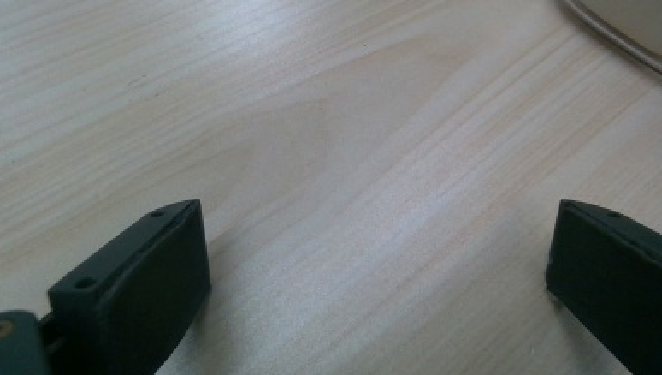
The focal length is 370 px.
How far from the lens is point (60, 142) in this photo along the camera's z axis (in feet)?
0.401

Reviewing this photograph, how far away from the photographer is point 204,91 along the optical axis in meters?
0.131

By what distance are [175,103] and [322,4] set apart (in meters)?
0.071

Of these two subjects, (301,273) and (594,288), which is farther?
(301,273)

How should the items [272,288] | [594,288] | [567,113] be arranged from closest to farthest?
[594,288] < [272,288] < [567,113]

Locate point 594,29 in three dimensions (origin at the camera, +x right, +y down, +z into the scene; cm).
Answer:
(10.4, -6.2, 14.3)

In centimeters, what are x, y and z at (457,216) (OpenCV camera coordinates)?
(3.7, 0.9, 10.8)

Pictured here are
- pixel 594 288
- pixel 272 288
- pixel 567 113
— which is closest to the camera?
pixel 594 288

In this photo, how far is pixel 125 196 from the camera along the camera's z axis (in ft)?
0.370

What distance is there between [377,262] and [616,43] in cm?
12.9

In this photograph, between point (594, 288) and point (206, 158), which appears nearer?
point (594, 288)

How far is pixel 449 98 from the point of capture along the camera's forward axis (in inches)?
5.04

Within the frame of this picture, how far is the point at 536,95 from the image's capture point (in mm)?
128

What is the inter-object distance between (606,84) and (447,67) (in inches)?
2.24

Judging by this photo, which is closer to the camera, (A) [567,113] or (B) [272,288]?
(B) [272,288]

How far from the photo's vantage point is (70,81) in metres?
0.134

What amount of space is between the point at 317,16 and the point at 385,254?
100mm

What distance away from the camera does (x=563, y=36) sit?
5.57 inches

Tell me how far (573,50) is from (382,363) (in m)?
0.133

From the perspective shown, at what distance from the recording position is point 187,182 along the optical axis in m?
0.115

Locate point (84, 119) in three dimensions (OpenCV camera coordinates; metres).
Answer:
(-0.083, -0.023, 0.126)

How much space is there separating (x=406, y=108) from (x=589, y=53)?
0.076 metres

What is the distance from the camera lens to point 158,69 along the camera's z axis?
136mm
